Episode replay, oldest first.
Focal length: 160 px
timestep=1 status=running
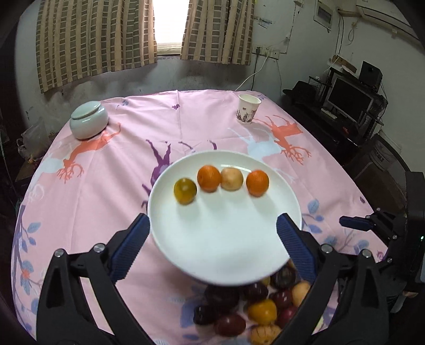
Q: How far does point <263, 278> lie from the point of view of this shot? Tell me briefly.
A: Its depth is about 17.9 centimetres.
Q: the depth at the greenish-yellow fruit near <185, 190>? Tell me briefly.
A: The greenish-yellow fruit near <185, 190> sits about 25.6 centimetres away.
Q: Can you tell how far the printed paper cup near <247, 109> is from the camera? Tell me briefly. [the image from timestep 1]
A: Looks like 45.6 centimetres.
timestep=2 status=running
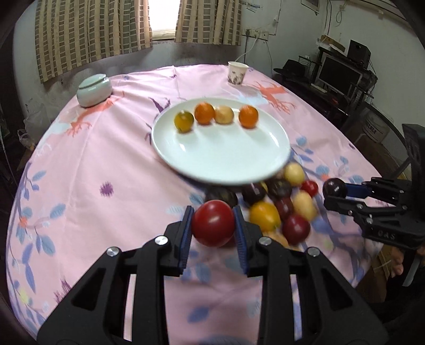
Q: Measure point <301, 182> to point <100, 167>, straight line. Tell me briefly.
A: My estimate is 34.6 centimetres.
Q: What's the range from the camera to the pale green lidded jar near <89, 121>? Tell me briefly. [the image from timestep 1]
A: About 35.6 centimetres from the camera.
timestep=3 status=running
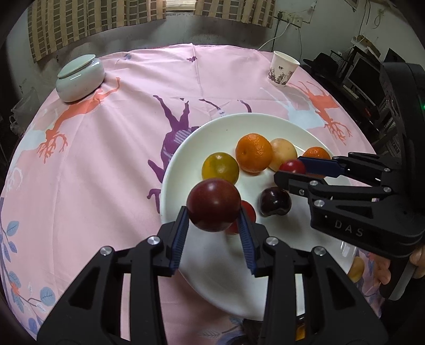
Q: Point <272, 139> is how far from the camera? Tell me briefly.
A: I'd say 22.6 centimetres.
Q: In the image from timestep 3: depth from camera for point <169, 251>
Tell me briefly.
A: Close to 7.2 centimetres.
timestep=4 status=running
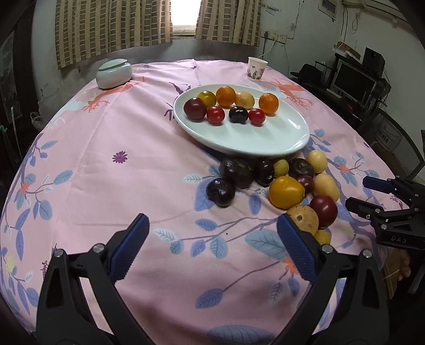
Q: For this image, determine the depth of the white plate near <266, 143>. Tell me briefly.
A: Looks like 25.6 centimetres.
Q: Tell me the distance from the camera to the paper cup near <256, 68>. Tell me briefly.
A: 47.4 centimetres, roughly.
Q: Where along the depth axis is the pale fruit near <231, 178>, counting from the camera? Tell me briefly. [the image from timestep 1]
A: It's about 28.9 centimetres away.
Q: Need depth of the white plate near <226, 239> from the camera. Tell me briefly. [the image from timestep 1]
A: Estimated at 23.6 centimetres.
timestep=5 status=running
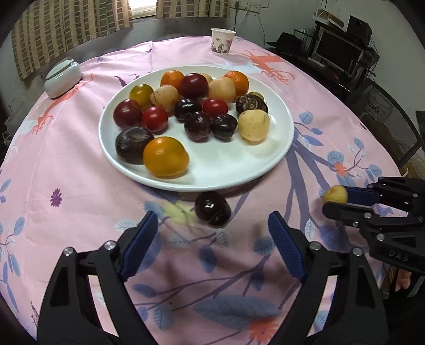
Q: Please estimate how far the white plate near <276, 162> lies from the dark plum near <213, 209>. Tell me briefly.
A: Best guess: 7.2 centimetres.
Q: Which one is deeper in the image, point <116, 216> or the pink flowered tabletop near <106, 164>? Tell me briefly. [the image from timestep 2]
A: The pink flowered tabletop near <106, 164>, I'd say.
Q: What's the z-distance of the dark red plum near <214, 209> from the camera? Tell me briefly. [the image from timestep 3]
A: 9.6 centimetres.
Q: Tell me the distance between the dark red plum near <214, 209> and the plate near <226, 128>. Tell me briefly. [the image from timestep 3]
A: The distance is about 13.5 centimetres.
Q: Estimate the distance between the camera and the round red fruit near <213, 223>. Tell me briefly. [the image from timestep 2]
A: It's about 9.4 centimetres away.
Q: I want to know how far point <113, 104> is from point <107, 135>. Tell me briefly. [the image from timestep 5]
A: Somewhere around 6.3 centimetres.
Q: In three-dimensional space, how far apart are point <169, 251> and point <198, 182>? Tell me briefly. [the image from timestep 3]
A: Looks like 10.8 centimetres.
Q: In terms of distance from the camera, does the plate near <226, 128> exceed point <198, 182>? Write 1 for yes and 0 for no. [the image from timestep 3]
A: 1
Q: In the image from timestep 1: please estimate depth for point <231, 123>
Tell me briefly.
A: It's 49.1 centimetres away.
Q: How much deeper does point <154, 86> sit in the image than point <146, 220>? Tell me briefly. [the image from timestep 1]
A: 86.5 centimetres farther.
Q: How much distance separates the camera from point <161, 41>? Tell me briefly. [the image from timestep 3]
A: Around 72.2 centimetres.
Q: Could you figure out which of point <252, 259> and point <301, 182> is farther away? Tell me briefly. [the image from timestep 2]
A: That's point <301, 182>.
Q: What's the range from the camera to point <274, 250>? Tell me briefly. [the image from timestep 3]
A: Roughly 6.7 centimetres from the viewpoint.
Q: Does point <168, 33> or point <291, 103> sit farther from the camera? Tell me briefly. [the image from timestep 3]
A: Point <168, 33> is further.
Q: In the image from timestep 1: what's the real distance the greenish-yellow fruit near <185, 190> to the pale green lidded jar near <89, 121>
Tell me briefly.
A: Roughly 36.9 centimetres.
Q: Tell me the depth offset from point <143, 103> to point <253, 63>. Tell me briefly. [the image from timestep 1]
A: Estimated 47.7 centimetres.
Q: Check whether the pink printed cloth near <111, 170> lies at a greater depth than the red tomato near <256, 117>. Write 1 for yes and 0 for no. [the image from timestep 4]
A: 0
